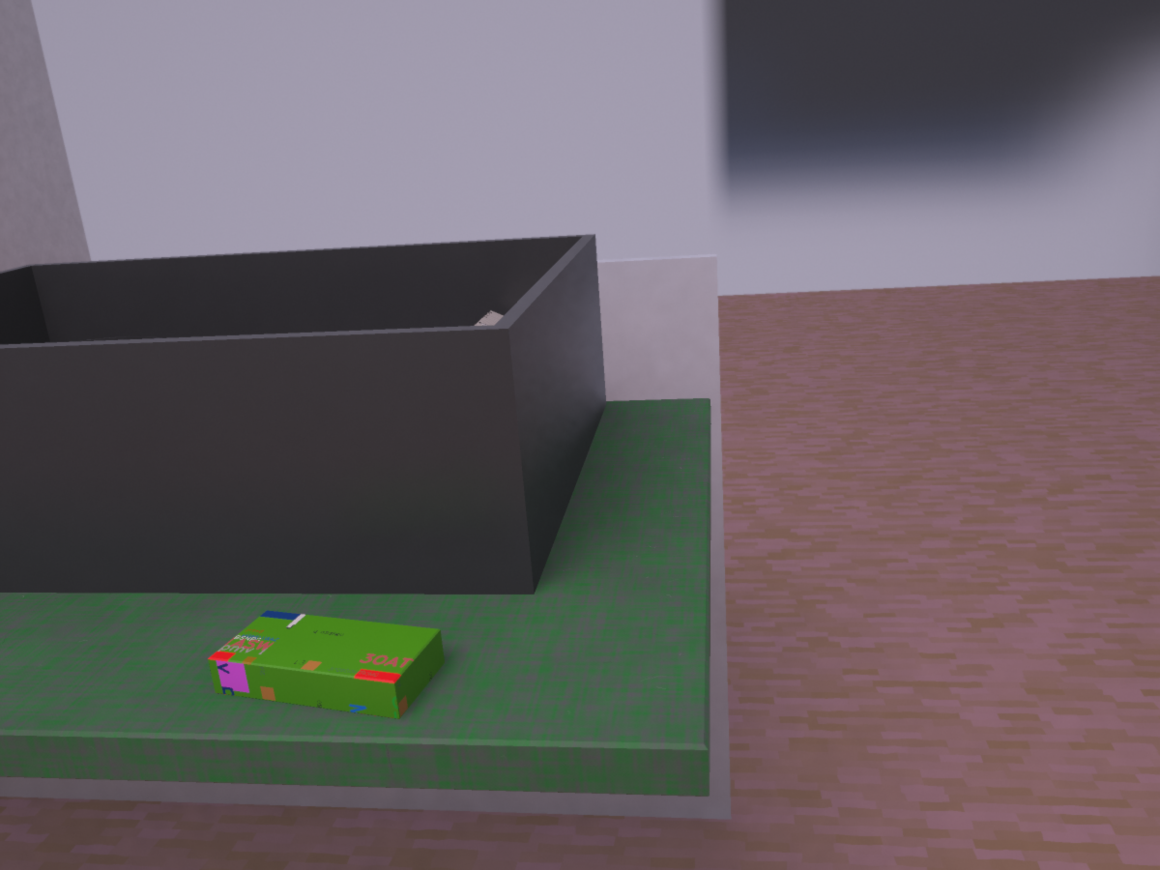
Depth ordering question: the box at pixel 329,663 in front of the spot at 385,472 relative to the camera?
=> yes
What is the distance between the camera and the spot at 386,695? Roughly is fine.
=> I'd estimate 489 mm.
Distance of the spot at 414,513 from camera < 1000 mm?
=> yes
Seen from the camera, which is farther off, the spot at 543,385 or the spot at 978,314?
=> The more distant is the spot at 978,314.
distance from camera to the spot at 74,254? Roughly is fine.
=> Maybe 5386 mm.
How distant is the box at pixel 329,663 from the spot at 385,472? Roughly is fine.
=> approx 132 mm
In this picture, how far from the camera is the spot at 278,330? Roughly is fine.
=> 994 mm, roughly.
